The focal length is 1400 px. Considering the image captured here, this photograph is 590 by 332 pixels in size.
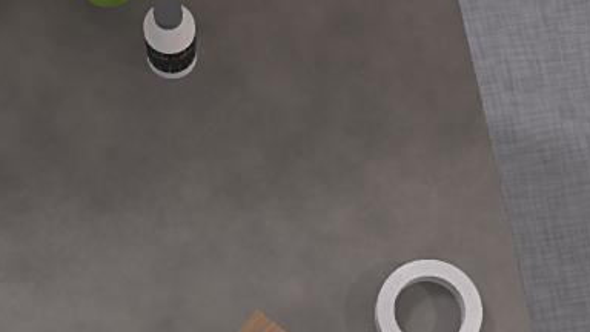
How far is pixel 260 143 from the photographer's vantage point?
1532 millimetres

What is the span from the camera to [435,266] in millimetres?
1470

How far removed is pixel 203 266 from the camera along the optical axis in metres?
1.484

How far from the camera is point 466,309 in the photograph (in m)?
1.457
